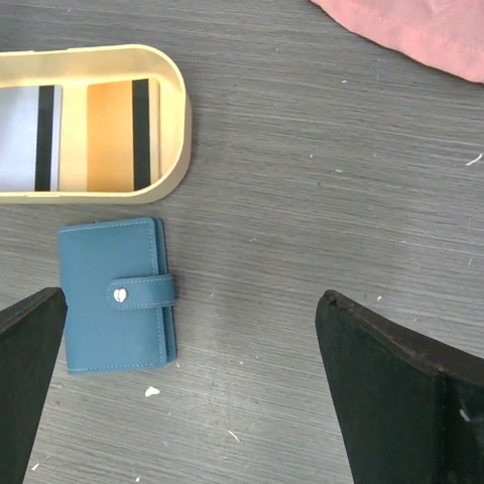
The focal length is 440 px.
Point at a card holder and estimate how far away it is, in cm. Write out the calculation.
Position in the image: (113, 257)
Edges: (111, 222), (123, 369)
Size in pixels = √((123 - 111)² + (369 - 222)²) = 147 px
Real size ≈ 10.2 cm
Distance = focal length × real size / size in pixels = 440 × 10.2 / 147 = 30.5 cm
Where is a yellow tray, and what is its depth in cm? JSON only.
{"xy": [74, 68], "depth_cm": 32.1}
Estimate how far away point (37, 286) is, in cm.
33.1
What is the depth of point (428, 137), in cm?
29.4
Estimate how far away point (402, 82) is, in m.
0.30
